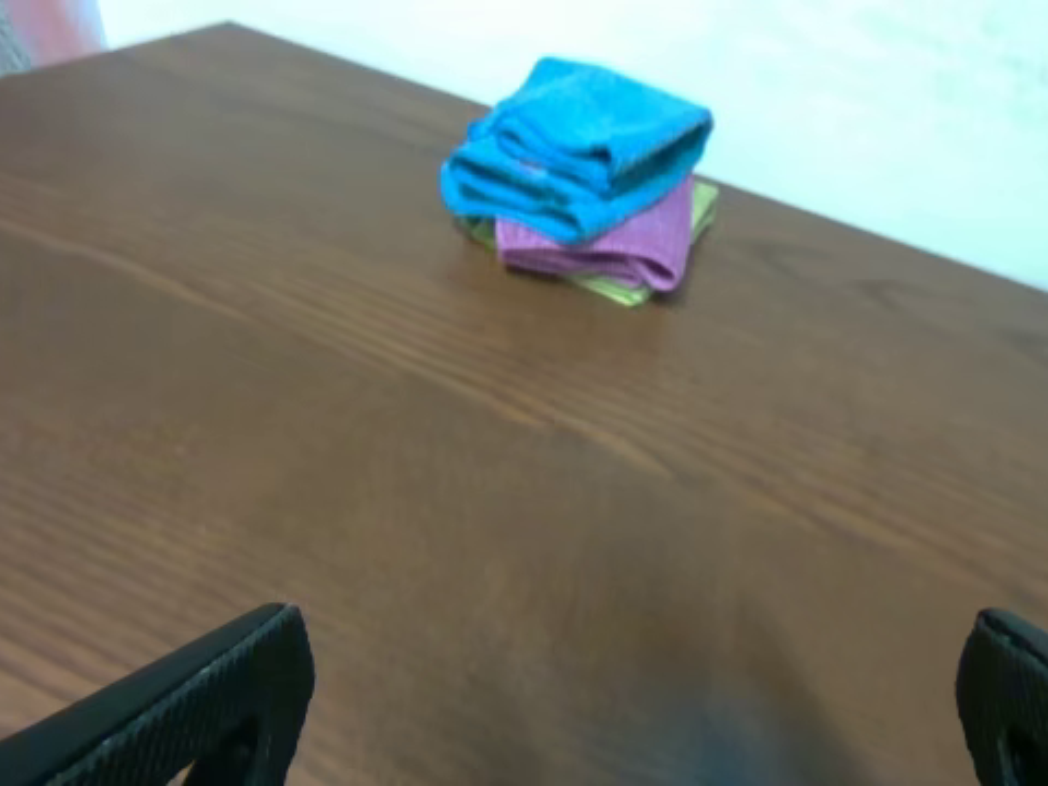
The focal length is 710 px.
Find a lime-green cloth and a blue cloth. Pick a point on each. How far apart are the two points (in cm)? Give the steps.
Lime-green cloth: at (603, 284), depth ≈ 42.1 cm
Blue cloth: at (588, 145), depth ≈ 38.3 cm
Difference across the image ≈ 7.0 cm
Depth difference = 42.1 - 38.3 = 3.8 cm
Distance = √(difference across the image² + depth difference²) = √(7.0² + 3.8²) = 8.0 cm
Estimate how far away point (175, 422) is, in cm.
29.1
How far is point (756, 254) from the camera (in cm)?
51.3
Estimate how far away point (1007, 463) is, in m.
0.391
